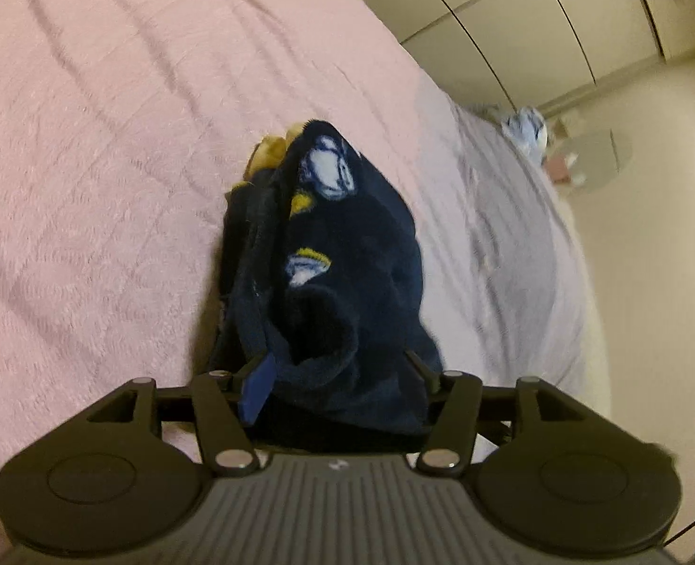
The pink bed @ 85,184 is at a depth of seven inches.
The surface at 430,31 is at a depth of sixty inches.
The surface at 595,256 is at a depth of fifty-three inches.
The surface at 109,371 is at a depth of seven inches.
